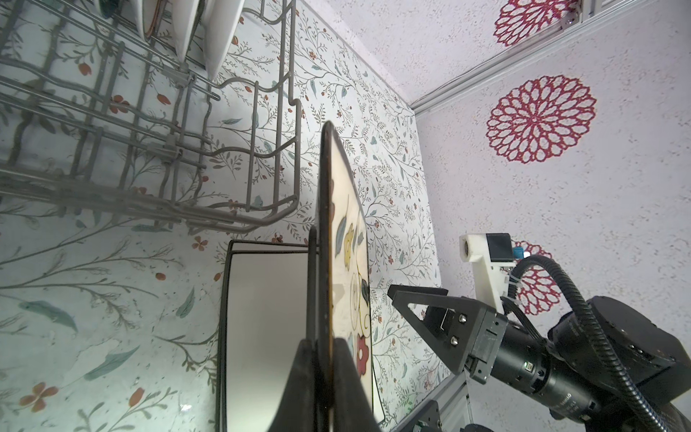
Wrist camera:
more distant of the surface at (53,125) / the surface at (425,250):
The surface at (425,250).
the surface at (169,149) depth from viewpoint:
234 millimeters.
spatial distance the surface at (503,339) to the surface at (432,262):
416 millimeters.
